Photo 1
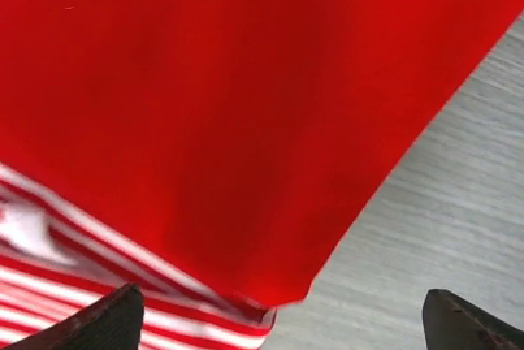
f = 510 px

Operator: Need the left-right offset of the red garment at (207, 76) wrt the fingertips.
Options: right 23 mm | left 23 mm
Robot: left 23 mm
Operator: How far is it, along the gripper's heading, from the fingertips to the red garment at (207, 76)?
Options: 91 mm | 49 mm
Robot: 49 mm
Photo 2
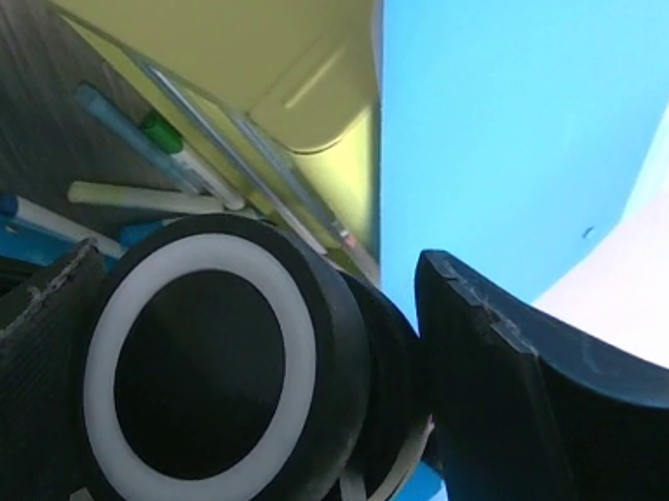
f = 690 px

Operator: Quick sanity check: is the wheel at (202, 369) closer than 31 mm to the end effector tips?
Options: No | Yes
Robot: No
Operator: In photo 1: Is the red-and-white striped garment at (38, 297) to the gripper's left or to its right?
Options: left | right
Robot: left
